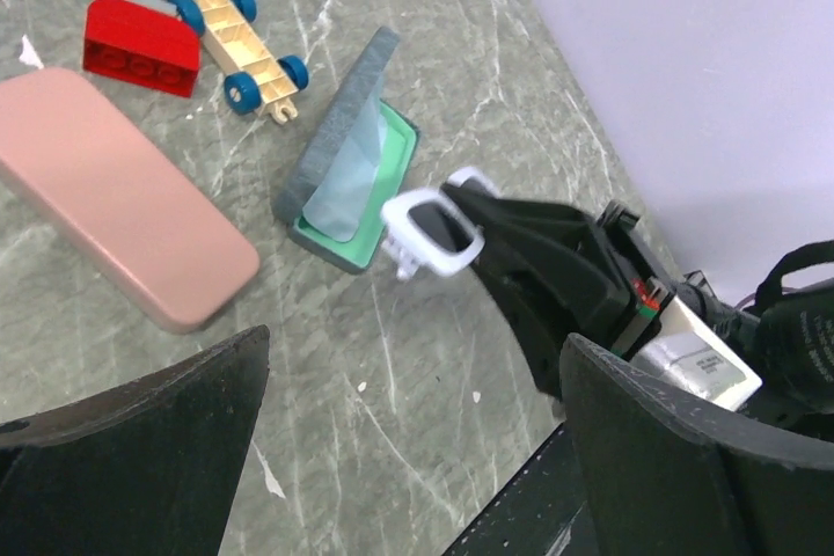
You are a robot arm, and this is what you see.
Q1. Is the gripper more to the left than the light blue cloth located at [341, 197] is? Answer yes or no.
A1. No.

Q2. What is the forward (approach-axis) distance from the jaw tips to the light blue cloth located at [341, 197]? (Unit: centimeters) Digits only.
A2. 21.9

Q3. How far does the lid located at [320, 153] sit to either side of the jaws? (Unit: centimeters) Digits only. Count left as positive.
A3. 6.4

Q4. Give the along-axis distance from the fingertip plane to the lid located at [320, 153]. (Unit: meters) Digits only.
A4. 0.171

